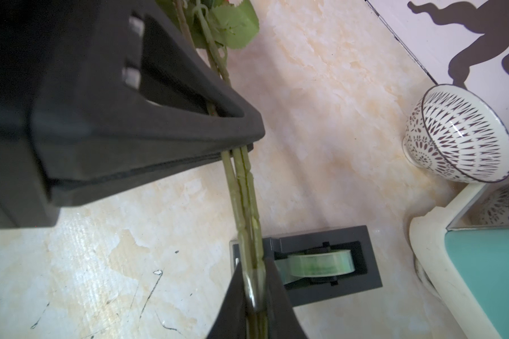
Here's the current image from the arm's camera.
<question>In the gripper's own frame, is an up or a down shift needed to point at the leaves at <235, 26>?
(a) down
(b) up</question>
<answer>(b) up</answer>
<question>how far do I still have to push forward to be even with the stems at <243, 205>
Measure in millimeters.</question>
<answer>7 mm</answer>
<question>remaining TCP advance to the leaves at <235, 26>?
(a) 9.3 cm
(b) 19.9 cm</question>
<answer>(a) 9.3 cm</answer>
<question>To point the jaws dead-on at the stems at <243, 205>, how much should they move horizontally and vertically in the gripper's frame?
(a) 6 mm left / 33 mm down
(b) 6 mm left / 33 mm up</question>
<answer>(b) 6 mm left / 33 mm up</answer>
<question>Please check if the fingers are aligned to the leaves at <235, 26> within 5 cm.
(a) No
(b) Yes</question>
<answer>(a) No</answer>
